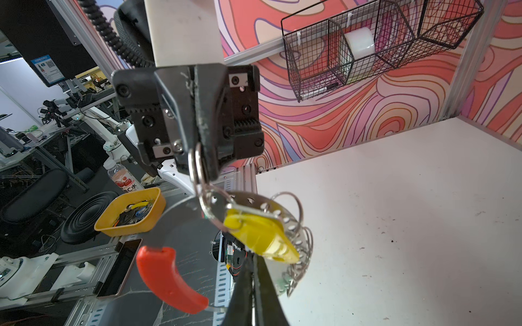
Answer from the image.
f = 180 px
Query: If the photo were mistakenly rotated 180 degrees and then flipped top-to-bottom, which side of centre would the bottle at (x=120, y=175) be on, right or left?
Result: right
Query: Does the yellow tray at (x=151, y=194) come before or after the image centre in a left-to-right scan?
Result: before
